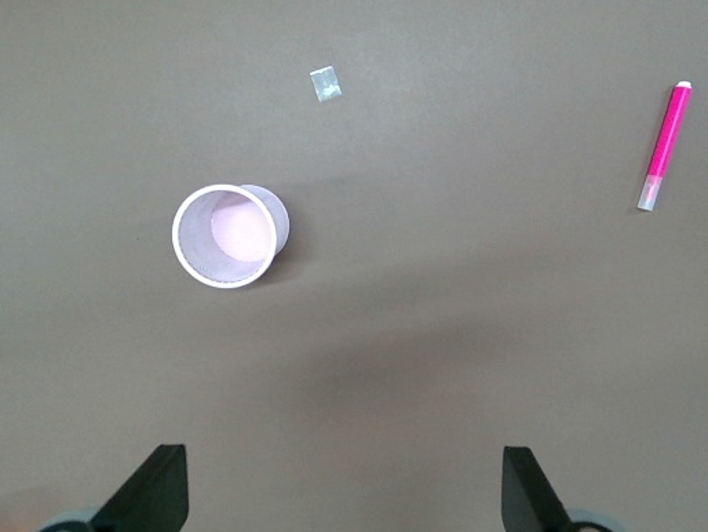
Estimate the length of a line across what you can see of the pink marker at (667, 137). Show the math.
Physical size ≈ 13.2 cm
Opposite edges: (645, 210), (685, 81)
Apparent size = √((685 - 645)² + (210 - 81)²) = 135 px
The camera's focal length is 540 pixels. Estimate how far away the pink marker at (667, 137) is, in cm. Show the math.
Distance from the camera = focal length × physical size / apparent size = 540 × 13.2 / 135 = 52.8 cm
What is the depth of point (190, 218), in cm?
47.6
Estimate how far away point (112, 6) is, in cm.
51.2
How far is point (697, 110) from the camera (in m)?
0.537
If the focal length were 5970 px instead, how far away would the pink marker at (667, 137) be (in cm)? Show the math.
Distance from the camera = focal length × physical size / apparent size = 5970 × 13.2 / 135 = 583.7 cm
